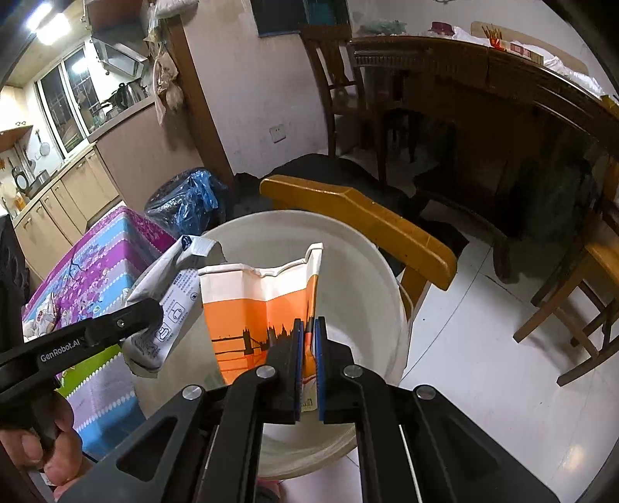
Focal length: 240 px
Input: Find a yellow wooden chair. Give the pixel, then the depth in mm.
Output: <360, 217>, 250 mm
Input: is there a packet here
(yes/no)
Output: yes
